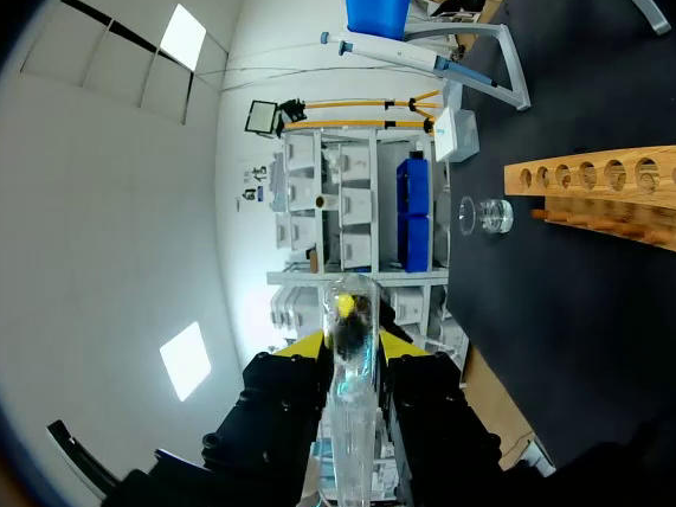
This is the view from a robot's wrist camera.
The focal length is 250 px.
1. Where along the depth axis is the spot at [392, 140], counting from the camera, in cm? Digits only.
208
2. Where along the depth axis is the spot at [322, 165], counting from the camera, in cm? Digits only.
190
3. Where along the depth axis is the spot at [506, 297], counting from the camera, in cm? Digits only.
37
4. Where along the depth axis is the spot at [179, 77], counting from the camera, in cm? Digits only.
150
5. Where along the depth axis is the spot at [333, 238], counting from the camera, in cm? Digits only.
228
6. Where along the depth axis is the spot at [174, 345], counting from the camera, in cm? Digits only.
173
